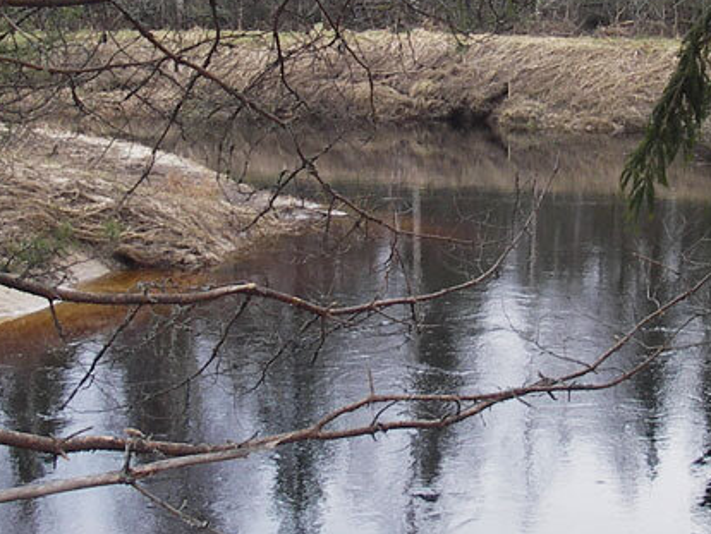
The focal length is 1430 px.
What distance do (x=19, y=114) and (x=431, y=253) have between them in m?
11.5

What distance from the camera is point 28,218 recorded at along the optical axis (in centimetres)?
1527

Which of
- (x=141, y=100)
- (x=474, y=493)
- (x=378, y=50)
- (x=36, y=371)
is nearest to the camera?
(x=141, y=100)

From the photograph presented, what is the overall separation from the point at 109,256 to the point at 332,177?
17.4 ft

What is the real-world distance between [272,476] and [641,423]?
119 inches

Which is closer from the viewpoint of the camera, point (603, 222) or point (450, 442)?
point (450, 442)

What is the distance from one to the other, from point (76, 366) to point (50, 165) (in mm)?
5308

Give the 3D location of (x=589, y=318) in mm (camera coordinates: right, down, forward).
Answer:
(2177, 473, 13298)

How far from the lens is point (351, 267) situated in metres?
15.5

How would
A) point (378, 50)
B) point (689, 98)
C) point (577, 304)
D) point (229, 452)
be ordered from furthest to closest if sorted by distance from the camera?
1. point (577, 304)
2. point (689, 98)
3. point (378, 50)
4. point (229, 452)

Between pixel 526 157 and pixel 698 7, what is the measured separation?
1732cm

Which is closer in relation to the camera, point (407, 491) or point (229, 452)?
point (229, 452)

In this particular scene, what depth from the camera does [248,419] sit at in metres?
10.7

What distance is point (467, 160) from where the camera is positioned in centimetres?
2401

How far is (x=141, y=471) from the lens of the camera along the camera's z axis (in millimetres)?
3191

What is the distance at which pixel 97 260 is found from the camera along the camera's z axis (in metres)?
15.6

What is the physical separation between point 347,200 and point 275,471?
19.7ft

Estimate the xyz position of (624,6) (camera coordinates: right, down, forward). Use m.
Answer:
(1.40, -1.36, 7.32)

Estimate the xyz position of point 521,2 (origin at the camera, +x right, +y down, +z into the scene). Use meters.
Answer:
(0.62, -0.99, 5.29)

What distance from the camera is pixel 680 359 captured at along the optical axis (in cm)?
1253

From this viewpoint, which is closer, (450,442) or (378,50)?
(378,50)

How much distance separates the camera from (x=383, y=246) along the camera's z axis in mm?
16806

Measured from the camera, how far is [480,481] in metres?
9.82
